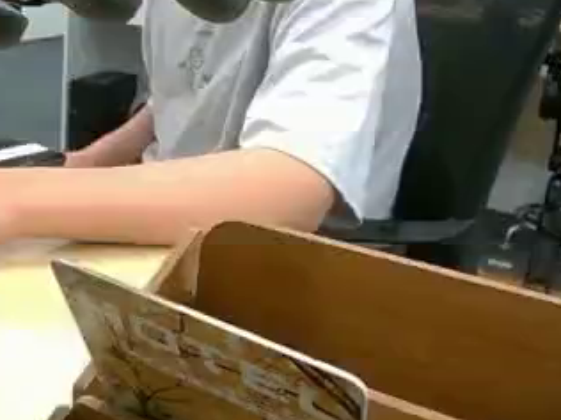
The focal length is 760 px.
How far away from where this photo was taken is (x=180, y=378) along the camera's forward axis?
133mm

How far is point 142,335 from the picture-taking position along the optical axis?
127 mm

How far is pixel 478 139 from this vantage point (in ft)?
2.63

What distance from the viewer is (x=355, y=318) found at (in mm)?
184

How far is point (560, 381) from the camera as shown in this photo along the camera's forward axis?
170 mm

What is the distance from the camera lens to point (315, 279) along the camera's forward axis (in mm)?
186

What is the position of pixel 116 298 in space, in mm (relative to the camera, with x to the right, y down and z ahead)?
(-27, 14, 122)

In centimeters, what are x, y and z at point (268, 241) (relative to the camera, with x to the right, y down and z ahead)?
(-0.4, 0.8, 18.9)

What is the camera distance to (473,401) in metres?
0.18

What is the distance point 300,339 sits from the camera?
0.630ft

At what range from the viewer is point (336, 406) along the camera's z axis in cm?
11.5

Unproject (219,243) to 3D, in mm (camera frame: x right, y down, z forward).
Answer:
(-16, 8, 193)
